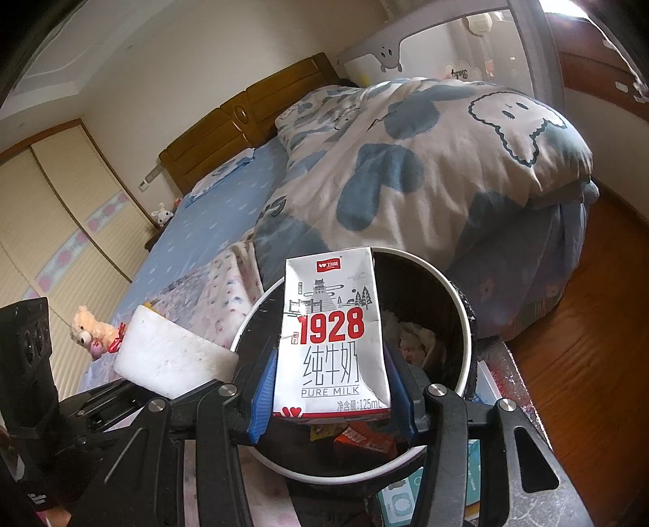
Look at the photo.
(1) What's the 3D distance the point at (221, 256) to the point at (261, 386)?
Solution: Approximately 40.2 centimeters.
(2) Is the point at (235, 127) more distant from the camera than 440 centimeters?
Solution: no
(3) what depth is the point at (221, 256) at
Solution: Estimated at 43.3 centimeters.
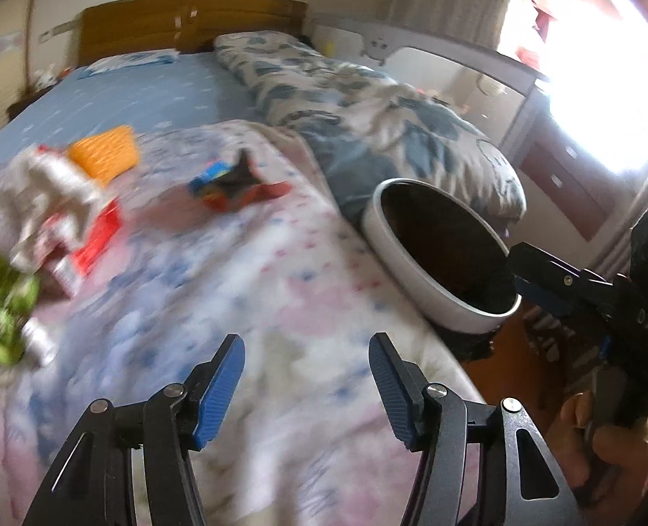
(4) What's the 3D distance the point at (125, 136) to the point at (244, 468)?
Solution: Approximately 30.8 centimeters.
(5) Is the point at (185, 430) more distant from the camera than 10 centimeters?
Solution: no
(6) what depth is the point at (244, 468) at
Solution: Estimated at 10.2 centimeters.
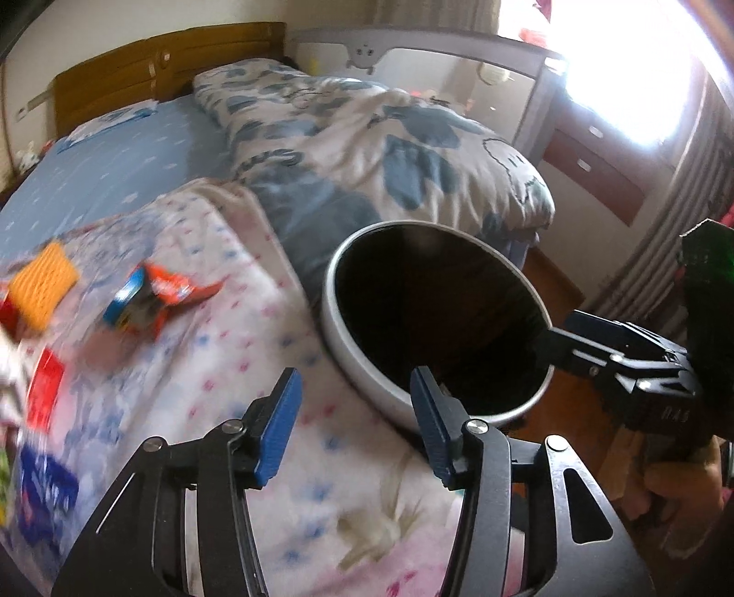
(7) What's the 3D distance the point at (396, 444) to the point at (233, 198)?
Solution: Approximately 29.4 centimeters.
(8) Is the point at (369, 119) more distant from the camera than 85 centimeters?
Solution: no
(9) what depth is the point at (396, 444) at
Solution: Estimated at 14.7 centimeters.
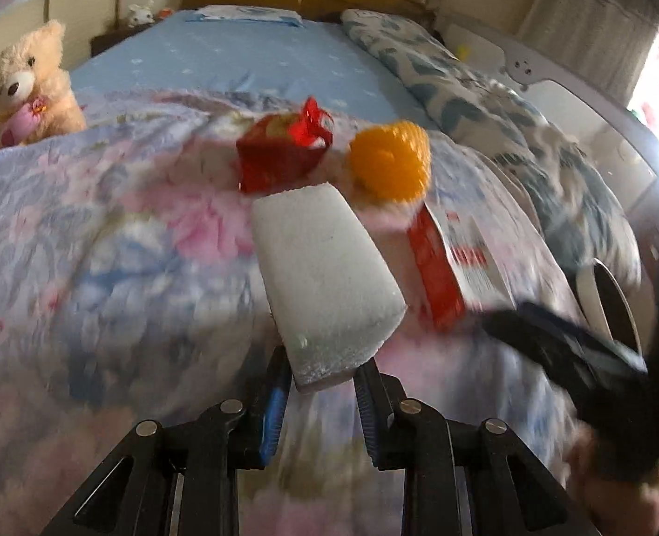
(10) What's the 3D distance the point at (87, 217) to the point at (202, 98)?
Solution: Approximately 33.5 centimeters.
(11) Is the point at (210, 399) more distant from the camera than 5 centimeters?
Solution: yes
(12) what depth is the point at (202, 98) at
Solution: Estimated at 37.8 centimeters.
